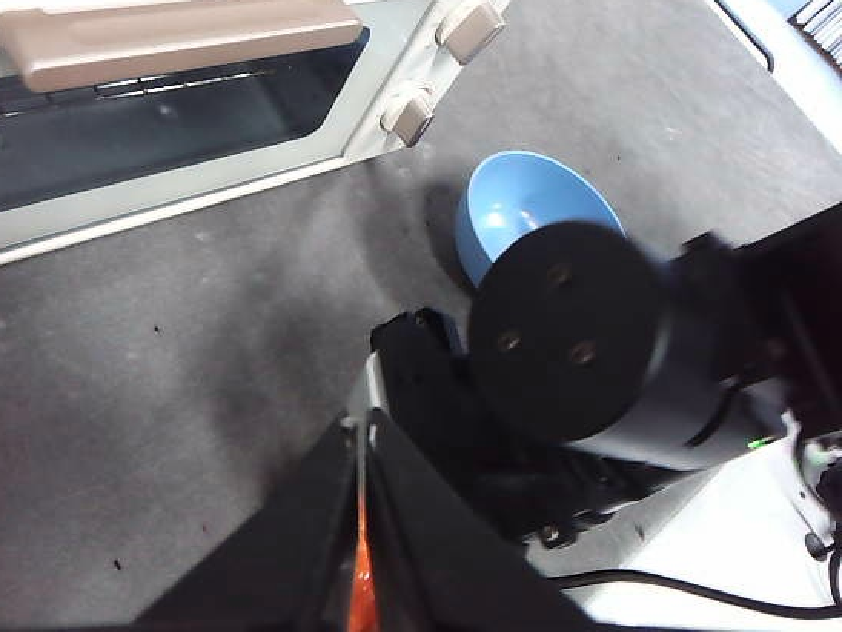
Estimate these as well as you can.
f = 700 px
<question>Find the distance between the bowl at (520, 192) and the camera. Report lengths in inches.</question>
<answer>Somewhere near 21 inches.</answer>
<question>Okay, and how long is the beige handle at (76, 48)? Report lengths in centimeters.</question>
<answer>Approximately 13 centimeters.</answer>
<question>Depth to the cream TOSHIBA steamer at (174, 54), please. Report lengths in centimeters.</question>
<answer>25 centimeters, roughly.</answer>
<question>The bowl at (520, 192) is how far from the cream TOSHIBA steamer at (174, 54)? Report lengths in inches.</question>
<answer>Approximately 14 inches.</answer>
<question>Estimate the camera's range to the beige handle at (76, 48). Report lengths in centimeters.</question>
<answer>Roughly 23 centimeters from the viewpoint.</answer>
